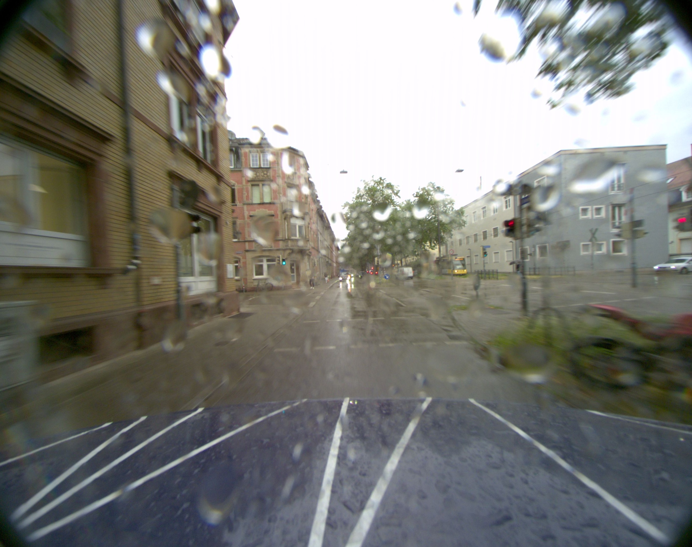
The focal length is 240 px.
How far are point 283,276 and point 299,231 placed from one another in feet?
14.9

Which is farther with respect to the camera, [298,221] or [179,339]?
[298,221]

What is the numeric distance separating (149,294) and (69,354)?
1615mm

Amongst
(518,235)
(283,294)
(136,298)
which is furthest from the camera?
(283,294)

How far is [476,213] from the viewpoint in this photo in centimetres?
4351

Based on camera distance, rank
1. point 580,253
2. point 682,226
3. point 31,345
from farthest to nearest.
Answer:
point 580,253
point 682,226
point 31,345

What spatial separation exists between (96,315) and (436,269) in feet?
141

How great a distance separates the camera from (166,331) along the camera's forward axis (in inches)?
218

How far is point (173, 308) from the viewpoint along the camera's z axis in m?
5.35

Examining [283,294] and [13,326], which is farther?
[283,294]

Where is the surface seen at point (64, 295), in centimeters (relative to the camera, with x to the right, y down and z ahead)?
(-432, 29, 371)

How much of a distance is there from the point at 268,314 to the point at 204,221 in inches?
159

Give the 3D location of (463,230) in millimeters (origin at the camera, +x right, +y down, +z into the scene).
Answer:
(23148, -9112, 48564)

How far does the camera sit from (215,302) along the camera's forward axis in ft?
25.0

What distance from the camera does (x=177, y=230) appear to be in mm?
5301

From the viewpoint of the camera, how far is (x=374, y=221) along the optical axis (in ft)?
125

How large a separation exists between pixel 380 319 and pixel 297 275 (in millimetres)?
17353

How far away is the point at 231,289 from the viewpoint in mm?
8934

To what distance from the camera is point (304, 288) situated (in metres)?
24.0

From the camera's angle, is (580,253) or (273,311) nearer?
(273,311)

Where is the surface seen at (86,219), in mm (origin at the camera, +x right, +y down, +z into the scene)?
(-4412, -957, 4107)

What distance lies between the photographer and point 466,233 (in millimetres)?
47234

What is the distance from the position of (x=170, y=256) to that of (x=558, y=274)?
31.9m
